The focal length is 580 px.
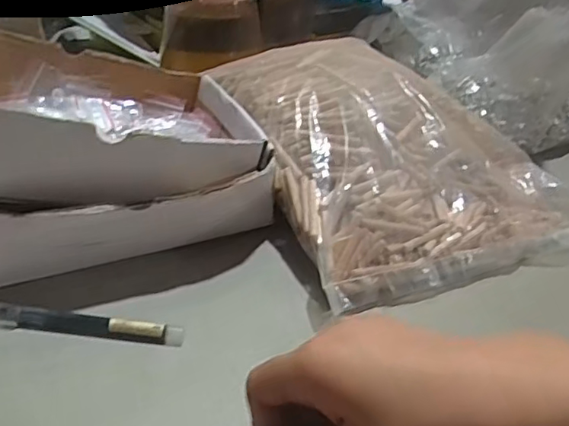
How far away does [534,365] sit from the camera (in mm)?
222

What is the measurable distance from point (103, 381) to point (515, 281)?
0.357 meters

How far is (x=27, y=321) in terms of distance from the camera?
35.4cm

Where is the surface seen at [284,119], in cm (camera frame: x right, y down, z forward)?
(0.0, -7.7, 47.5)

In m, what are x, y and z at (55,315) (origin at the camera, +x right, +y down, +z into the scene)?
(-0.142, 0.064, 0.356)

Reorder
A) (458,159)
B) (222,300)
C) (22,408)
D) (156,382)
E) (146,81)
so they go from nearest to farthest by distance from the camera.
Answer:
(22,408) → (156,382) → (222,300) → (458,159) → (146,81)

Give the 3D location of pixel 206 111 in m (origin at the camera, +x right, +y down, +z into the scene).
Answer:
(-0.071, -0.093, 0.527)

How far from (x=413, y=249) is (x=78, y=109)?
0.994 feet

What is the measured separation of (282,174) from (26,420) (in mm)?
245

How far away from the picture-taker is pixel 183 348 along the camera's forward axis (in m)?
0.354

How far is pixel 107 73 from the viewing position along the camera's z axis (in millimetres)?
511

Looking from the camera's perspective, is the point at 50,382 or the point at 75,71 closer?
the point at 50,382

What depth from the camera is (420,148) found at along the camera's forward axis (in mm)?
474

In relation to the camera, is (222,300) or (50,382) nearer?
(50,382)

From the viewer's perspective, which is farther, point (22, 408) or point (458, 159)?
point (458, 159)

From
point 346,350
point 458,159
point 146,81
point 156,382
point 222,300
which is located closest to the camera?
point 346,350

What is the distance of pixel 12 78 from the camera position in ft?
1.546

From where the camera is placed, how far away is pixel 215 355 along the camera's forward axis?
0.353 meters

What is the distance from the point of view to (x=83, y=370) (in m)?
0.328

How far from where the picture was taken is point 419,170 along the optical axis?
1.527 ft

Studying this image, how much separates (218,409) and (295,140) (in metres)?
0.223

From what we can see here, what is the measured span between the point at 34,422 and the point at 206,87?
330mm

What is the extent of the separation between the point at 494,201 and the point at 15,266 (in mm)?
373
